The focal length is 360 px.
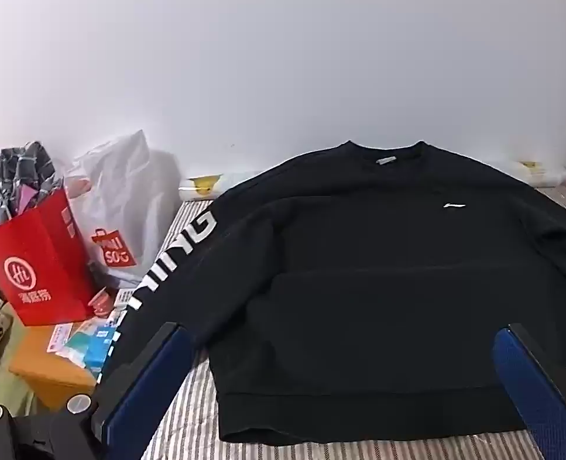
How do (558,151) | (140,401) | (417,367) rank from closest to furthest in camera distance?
(140,401)
(417,367)
(558,151)

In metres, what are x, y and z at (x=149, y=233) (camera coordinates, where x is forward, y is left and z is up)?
(0.729, 0.284, -0.009)

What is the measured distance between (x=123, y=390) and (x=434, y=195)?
0.693m

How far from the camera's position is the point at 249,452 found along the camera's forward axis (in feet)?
1.003

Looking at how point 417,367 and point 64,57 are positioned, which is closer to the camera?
point 417,367

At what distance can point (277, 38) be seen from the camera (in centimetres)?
62.9

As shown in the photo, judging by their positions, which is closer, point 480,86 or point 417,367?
point 417,367

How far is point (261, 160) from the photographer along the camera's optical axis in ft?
2.490

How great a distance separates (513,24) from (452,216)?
0.462 m

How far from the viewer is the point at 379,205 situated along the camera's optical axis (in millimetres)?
655

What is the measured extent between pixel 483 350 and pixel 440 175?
43.5cm

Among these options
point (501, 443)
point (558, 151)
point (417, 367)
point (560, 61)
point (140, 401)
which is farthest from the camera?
point (558, 151)

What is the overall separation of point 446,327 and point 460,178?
1.347 feet

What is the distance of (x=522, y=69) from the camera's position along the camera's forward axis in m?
0.620

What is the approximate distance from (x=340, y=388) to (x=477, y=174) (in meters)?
0.563

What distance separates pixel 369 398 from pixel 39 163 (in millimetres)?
790

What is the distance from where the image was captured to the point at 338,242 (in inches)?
22.39

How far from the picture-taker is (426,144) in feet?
2.374

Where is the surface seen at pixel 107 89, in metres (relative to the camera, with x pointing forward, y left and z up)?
(0.680, 0.394, 0.295)

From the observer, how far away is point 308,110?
2.301ft

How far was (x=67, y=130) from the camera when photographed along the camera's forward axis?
2.378 feet

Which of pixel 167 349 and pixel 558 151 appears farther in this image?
pixel 558 151

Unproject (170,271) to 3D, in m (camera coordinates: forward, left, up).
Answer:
(0.551, 0.179, -0.066)
